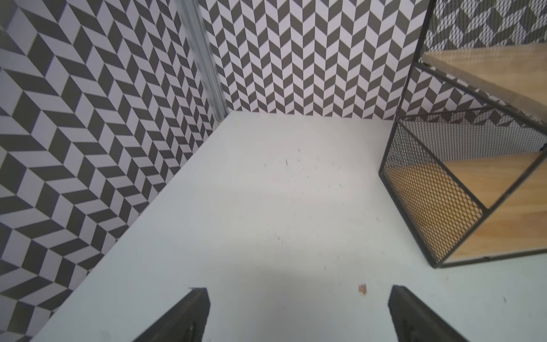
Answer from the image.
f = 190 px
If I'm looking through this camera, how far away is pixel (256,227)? Roughly 25.9 cm.
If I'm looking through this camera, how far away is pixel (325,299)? Roughly 19.9 cm.
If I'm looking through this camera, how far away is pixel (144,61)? Roughly 33.8 cm.
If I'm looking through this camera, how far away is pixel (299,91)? Roughly 47.1 cm.
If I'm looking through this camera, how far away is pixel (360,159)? Roughly 34.1 cm.
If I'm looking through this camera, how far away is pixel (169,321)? Roughly 6.8 cm.
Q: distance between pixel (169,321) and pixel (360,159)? Roughly 33.4 cm.
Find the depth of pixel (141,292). Roughly 21.3 cm.
